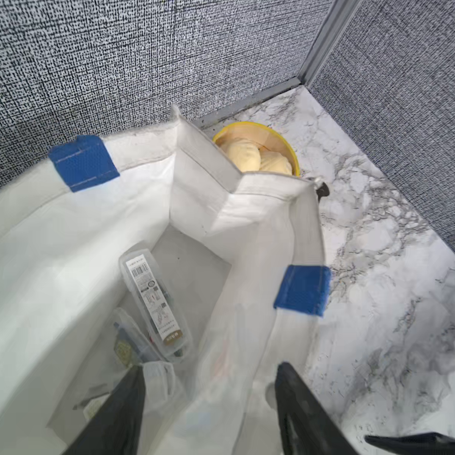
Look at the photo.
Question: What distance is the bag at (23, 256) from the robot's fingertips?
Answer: around 7 inches

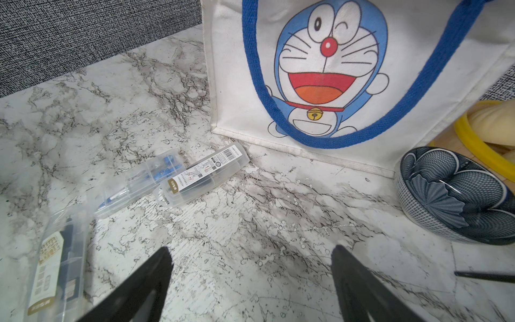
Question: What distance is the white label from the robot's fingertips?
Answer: around 7 inches

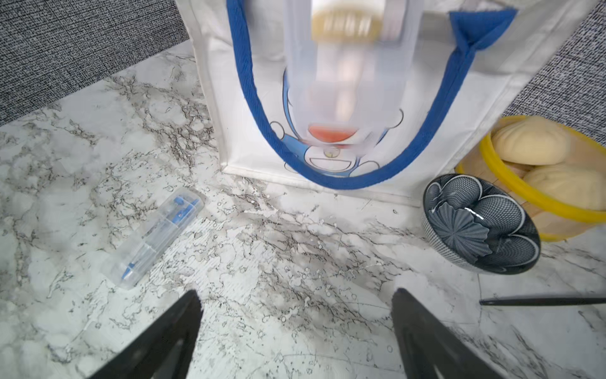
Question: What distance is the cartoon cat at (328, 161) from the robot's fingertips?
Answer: around 8 inches

